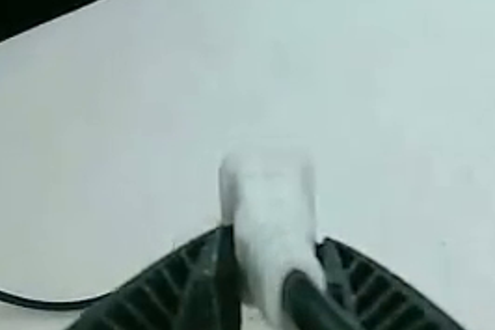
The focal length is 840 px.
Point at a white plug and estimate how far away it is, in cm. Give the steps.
Location: (267, 189)
Edge pixels: (235, 246), (314, 237)
Apparent size = √((314 − 235)² + (246 − 237)²) = 80 px
Physical size ≈ 1.3 cm
Distance = focal length × physical size ÷ apparent size = 840 × 1.3 ÷ 80 = 13.7 cm
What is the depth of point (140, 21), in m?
0.404
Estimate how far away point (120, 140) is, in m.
0.364
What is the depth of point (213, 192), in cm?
33.4
